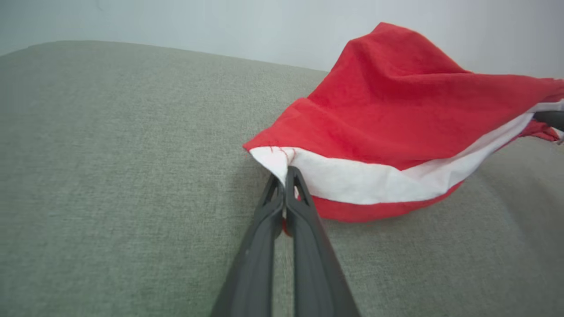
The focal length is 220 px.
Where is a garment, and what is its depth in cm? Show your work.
Pixel: (400, 123)
Edges: (342, 52), (466, 177)
Apparent size = √((466 − 342)² + (177 − 52)²) = 176 px
True size ≈ 14.4 cm
Distance = focal length × true size ÷ apparent size = 220 × 14.4 ÷ 176 = 18.0 cm
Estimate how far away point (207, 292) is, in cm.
11.0
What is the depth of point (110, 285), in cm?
10.4
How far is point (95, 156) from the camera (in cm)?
15.0
